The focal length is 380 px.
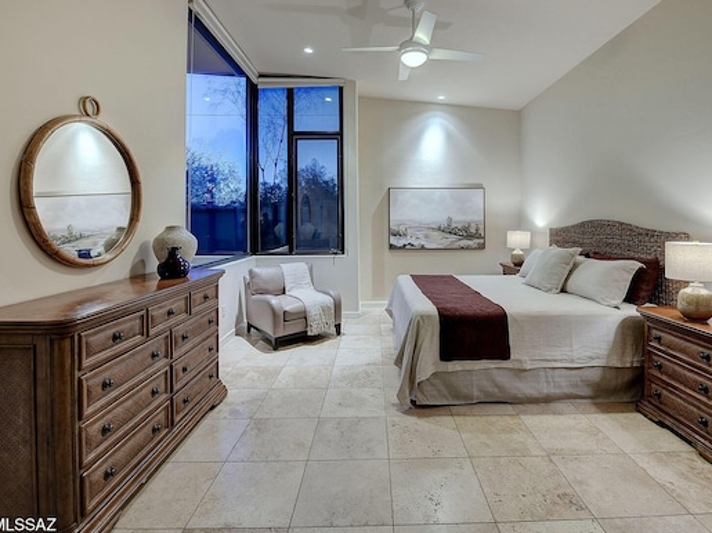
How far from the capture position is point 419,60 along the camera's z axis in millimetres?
3283

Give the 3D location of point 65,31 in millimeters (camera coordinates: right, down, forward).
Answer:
(-1491, -1221, 2035)

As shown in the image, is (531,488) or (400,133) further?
(400,133)

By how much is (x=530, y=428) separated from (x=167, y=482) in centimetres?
218

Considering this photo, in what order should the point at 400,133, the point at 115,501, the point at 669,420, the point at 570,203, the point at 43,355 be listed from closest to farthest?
the point at 43,355
the point at 115,501
the point at 669,420
the point at 570,203
the point at 400,133

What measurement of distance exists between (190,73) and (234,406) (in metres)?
3.02

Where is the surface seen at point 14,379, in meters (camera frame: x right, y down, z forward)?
(-1.30, 0.43, 1.55)

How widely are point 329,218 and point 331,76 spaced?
1.91 metres

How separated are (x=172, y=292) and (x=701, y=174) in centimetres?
370

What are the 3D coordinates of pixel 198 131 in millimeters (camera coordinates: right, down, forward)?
(-1616, -1401, 4018)

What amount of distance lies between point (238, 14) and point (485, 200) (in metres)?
4.19

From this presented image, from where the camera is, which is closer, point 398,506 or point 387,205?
point 398,506

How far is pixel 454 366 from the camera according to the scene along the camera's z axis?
9.12 feet

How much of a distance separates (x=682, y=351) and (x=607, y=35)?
10.1 feet

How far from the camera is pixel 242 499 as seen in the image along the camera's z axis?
6.41ft

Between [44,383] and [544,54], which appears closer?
[44,383]

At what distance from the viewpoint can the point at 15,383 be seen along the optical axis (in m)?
1.56

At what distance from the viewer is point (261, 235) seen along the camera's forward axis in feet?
17.5

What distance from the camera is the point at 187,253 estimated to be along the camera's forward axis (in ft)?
9.11

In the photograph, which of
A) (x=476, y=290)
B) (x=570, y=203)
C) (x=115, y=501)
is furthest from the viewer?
(x=570, y=203)

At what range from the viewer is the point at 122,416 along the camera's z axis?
1.89 m

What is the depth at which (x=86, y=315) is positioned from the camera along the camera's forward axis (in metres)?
1.60

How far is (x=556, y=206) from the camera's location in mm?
4850
